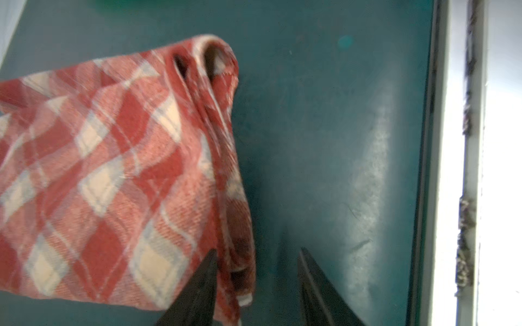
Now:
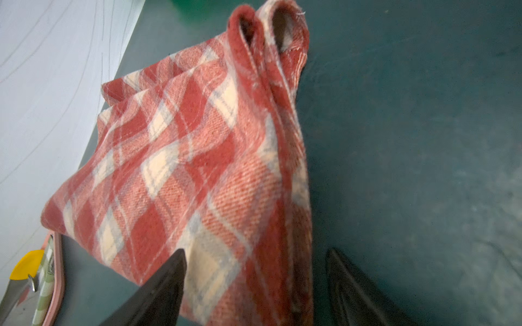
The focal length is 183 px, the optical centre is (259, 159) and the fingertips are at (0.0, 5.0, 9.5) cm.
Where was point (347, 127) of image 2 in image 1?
[270, 137]
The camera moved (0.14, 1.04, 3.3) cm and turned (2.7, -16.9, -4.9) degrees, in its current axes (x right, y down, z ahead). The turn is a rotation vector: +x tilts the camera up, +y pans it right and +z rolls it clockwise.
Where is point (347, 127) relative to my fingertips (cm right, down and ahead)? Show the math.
In image 1: (270, 137)
Lens distortion: small
Without the rotation = (270, 137) rotated by (-2.7, 16.9, 4.9) degrees = (328, 148)
Shift in y = 148 - 127 = 21 px
Pixels from centre = 148 - 159 = -11 px
Depth = (focal length * move down - pixels from centre * move ahead) / shift = (183 * 1.04 - (-11) * 3.3) / 21 = (190.32 - (-36.3)) / 21 = 226.62 / 21 = 10.8 cm
Right of the camera = (x - centre x) * depth / focal length = (347 - 259) * 10.8 / 183 = 5.2 cm
Down from the camera = (y - centre y) * depth / focal length = (127 - 159) * 10.8 / 183 = -1.9 cm
From the fingertips = (right, down, depth) - fingertips = (5.2, -1.9, 10.8) - (0.0, 5.0, 9.5) = (5.2, -6.9, 1.3) cm
Is that point where the fingertips would close? no
